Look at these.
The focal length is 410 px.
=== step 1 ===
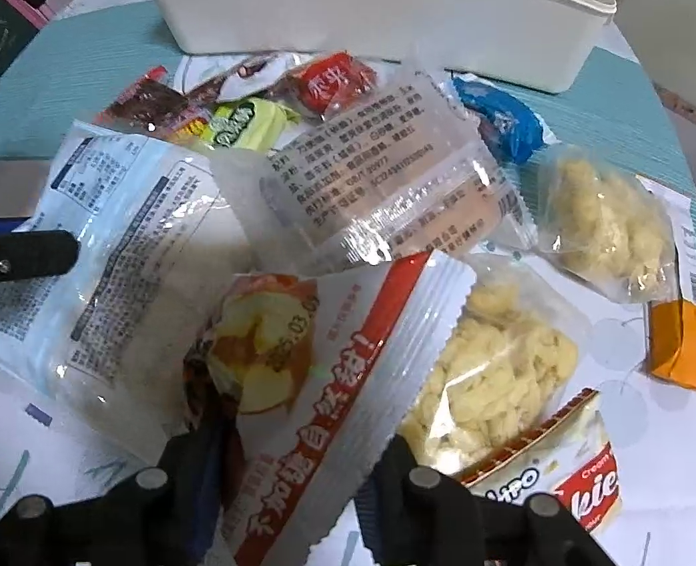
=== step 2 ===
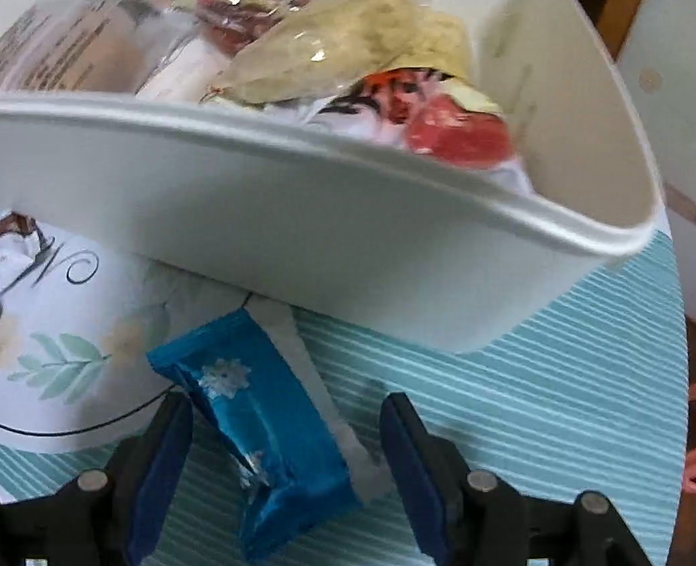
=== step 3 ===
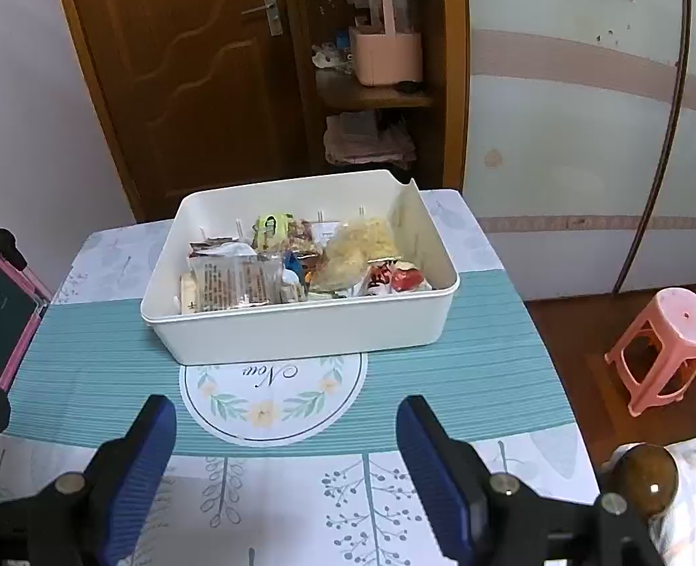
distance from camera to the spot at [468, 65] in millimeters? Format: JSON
{"value_mm": 804}
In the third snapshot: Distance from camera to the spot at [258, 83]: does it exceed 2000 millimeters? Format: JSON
{"value": false}
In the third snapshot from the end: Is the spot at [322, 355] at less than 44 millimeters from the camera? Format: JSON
{"value": false}
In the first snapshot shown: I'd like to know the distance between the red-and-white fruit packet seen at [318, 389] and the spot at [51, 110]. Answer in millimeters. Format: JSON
{"value_mm": 329}
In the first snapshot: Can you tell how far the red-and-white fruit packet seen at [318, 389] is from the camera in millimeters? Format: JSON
{"value_mm": 76}
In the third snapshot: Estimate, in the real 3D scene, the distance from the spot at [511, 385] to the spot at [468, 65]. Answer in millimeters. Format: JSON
{"value_mm": 735}
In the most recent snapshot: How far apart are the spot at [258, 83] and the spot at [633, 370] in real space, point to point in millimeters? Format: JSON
{"value_mm": 1675}
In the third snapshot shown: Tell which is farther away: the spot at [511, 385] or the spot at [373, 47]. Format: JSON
{"value": "spot at [373, 47]"}
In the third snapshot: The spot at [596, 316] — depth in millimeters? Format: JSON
{"value_mm": 1302}
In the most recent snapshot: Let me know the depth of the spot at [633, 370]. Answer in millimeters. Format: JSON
{"value_mm": 1101}
